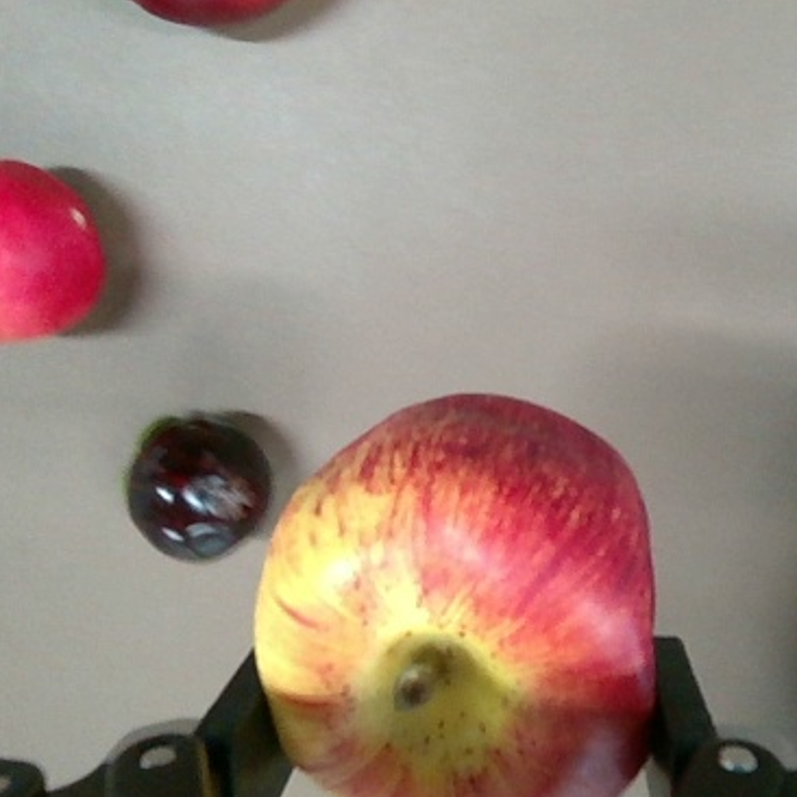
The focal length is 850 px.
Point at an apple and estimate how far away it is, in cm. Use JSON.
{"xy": [456, 602], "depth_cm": 11.9}
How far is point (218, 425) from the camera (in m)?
0.366
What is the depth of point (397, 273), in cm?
37.0
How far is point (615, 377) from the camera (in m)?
0.373
